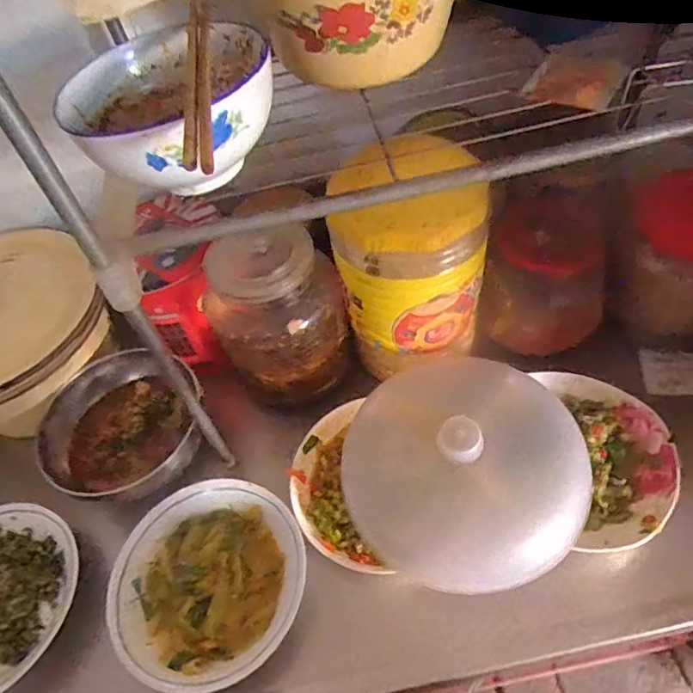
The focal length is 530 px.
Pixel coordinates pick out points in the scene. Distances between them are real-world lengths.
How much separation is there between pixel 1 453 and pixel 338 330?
0.503 m

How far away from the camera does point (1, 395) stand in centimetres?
53.6

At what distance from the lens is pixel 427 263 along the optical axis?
46.6 cm

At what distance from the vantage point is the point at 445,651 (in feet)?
1.565

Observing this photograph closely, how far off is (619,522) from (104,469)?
0.502 meters

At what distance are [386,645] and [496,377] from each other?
10.59 inches

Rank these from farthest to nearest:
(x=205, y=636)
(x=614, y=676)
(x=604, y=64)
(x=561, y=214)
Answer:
(x=614, y=676) > (x=561, y=214) > (x=205, y=636) > (x=604, y=64)

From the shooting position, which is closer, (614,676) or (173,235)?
(173,235)

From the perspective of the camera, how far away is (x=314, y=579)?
0.497 metres

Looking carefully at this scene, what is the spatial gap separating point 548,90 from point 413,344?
0.252 m

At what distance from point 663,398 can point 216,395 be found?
530mm

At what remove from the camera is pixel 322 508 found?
1.694ft

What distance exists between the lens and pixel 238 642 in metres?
0.473

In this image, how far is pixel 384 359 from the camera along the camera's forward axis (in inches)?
22.63

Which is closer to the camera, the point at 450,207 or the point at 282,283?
the point at 450,207

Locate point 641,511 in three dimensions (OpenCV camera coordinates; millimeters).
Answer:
(267, 149, 481)

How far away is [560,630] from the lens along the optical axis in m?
0.476

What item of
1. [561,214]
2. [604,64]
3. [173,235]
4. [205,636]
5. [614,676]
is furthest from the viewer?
[614,676]

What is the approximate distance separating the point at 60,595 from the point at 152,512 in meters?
0.114

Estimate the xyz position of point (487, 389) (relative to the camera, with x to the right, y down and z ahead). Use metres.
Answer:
(0.136, 0.042, 0.512)

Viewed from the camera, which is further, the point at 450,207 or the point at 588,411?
the point at 588,411

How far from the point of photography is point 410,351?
554 millimetres

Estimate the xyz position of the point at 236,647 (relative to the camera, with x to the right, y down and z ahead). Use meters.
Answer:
(-0.098, 0.267, 0.472)
